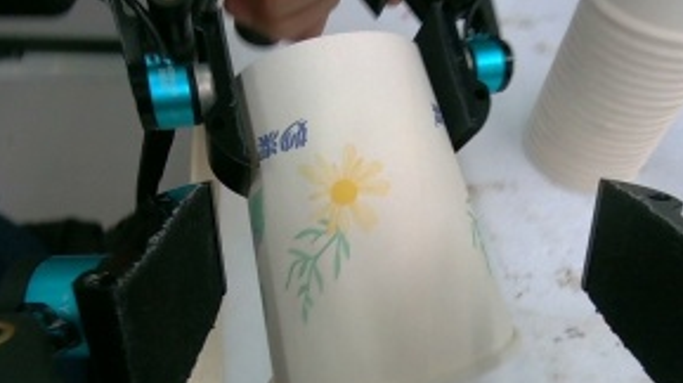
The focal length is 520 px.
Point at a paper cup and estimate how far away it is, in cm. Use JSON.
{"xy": [391, 325], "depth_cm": 11.1}
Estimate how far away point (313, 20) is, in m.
0.21
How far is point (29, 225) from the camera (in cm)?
39.8
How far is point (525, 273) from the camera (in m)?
0.26
